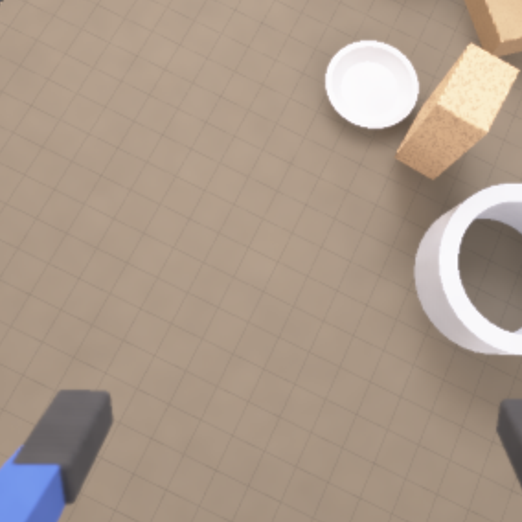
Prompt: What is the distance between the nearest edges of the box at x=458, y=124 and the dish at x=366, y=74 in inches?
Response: ~0.2 inches.

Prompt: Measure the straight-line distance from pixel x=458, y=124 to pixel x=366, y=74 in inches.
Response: ~4.2 inches.

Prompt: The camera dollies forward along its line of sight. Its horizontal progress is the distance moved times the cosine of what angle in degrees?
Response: ~82 degrees.

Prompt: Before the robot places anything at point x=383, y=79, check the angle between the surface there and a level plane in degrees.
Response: ~1 degree.

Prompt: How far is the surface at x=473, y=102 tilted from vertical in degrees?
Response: ~90 degrees.

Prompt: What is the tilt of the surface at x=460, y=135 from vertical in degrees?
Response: ~0 degrees.

